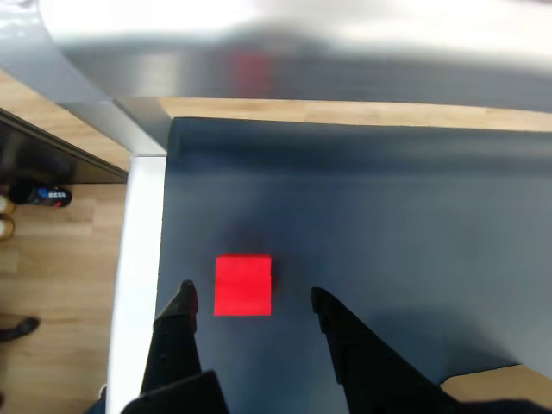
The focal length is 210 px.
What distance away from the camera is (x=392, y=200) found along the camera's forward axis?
190 mm

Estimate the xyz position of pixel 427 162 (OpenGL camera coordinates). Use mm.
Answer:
(146, 41, -196)

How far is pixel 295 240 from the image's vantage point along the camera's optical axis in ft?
0.600

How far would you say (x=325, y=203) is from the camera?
0.617 ft

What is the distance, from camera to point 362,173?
0.193 metres

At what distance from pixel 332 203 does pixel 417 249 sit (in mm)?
83

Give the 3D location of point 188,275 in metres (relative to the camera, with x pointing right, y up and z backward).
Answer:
(-0.067, -0.057, -0.175)

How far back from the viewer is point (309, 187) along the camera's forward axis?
19.0 cm

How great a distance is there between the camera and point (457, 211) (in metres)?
0.191

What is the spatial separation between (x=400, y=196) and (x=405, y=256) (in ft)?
0.174

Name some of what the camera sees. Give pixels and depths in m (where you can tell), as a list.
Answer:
- dark blue mat [388,242]: 0.185 m
- red cube [243,285]
- desk [345,190]: 0.191 m

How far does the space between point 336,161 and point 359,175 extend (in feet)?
0.078

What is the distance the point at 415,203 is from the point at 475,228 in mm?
59

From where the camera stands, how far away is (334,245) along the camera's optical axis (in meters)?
0.183

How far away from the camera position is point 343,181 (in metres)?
0.191
